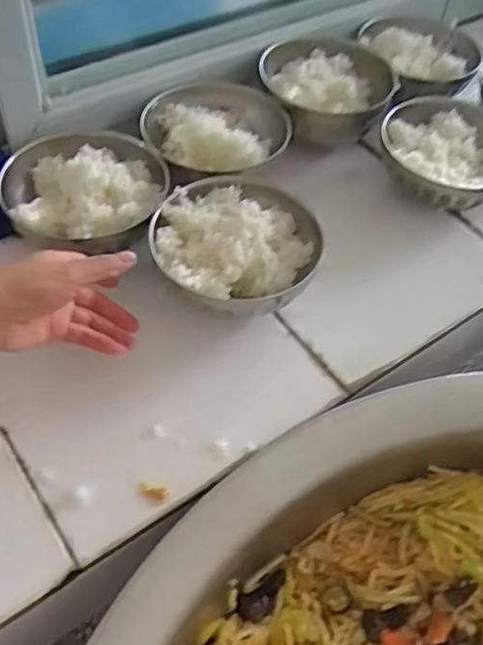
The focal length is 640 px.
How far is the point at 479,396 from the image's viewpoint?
550 mm

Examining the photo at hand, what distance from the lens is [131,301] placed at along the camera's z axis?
568 mm

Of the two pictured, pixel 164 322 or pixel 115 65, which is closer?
pixel 164 322

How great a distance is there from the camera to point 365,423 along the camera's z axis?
1.727 ft

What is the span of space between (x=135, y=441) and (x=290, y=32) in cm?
53.0

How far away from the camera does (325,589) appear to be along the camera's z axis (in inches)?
20.92

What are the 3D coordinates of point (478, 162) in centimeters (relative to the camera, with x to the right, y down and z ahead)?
(25.4, -17.1, 68.3)

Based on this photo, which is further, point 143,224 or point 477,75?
point 477,75

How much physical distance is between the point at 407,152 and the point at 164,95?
0.883ft

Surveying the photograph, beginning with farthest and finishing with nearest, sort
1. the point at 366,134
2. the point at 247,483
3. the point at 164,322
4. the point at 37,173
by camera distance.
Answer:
the point at 366,134
the point at 37,173
the point at 164,322
the point at 247,483

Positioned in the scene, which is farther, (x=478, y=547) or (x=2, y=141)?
(x=2, y=141)

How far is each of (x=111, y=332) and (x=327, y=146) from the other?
1.178ft

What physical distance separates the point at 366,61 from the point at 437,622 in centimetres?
62.0

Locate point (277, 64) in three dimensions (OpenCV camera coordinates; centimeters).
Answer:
(4.3, -31.0, 77.0)

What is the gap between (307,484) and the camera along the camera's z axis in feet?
1.634

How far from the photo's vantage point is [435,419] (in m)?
0.547

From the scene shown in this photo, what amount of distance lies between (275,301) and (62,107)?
303mm

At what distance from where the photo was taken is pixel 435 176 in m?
0.642

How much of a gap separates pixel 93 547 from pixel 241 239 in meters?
0.278

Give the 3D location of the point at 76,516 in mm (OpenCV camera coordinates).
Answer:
(-119, 140, 463)

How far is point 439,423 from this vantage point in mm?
547

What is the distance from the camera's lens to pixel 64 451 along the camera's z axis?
501 millimetres

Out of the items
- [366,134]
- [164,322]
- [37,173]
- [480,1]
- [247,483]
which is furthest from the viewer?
[480,1]
